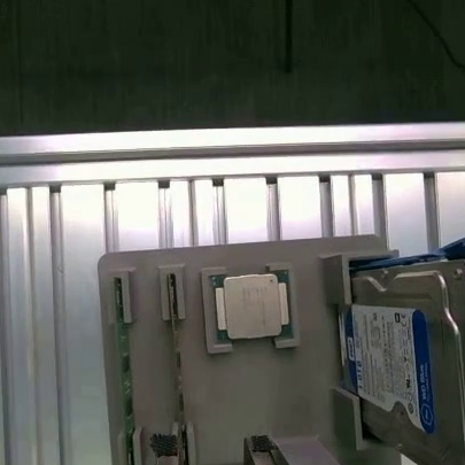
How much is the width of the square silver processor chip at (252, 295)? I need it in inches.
about 1.5 inches
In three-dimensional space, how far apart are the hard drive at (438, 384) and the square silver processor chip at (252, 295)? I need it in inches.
about 5.3 inches
